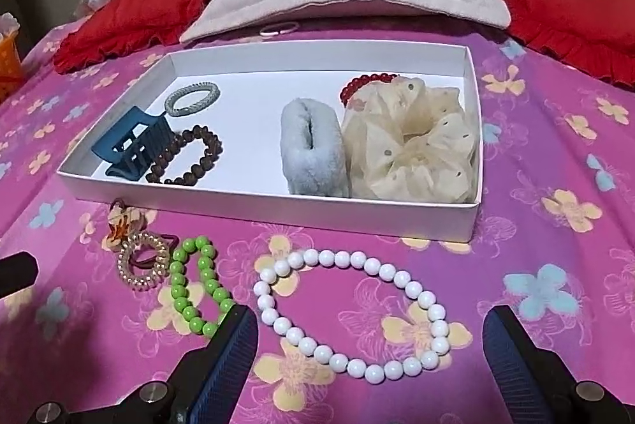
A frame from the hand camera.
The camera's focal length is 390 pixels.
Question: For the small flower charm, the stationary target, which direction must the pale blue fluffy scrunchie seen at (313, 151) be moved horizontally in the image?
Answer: left

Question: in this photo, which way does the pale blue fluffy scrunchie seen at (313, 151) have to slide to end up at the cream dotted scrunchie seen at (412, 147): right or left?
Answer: right

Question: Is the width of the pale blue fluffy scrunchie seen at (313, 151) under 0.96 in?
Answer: no

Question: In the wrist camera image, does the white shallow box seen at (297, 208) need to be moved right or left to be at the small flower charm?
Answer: left

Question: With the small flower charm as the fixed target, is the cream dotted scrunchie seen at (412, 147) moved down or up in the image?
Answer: down

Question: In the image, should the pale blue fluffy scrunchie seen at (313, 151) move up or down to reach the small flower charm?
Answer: down

